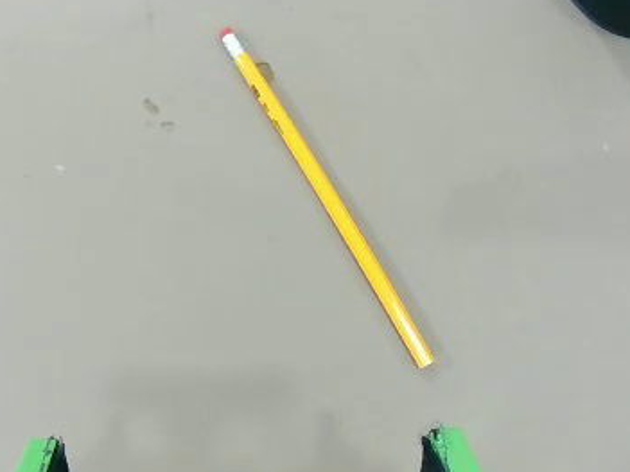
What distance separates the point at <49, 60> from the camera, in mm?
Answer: 315 mm
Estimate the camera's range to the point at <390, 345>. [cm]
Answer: 28.7 cm
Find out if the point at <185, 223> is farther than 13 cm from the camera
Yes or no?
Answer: Yes
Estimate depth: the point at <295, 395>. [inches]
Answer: 11.2 in
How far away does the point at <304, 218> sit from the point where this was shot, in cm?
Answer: 29.7 cm
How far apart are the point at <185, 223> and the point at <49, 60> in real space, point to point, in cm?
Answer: 11.9 cm
